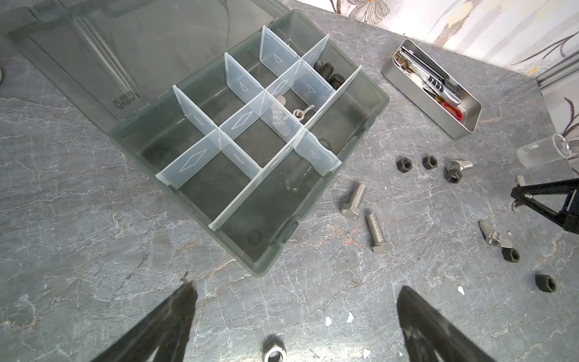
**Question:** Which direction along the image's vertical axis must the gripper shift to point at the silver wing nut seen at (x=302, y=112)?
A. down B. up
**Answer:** B

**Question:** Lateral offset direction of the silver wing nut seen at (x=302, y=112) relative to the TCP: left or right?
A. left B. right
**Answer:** B

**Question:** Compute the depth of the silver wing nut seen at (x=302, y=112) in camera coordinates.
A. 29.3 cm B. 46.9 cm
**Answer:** A

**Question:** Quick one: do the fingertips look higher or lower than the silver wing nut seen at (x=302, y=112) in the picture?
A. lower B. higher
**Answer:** A

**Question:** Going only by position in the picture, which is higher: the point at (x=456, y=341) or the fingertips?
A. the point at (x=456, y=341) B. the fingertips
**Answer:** B

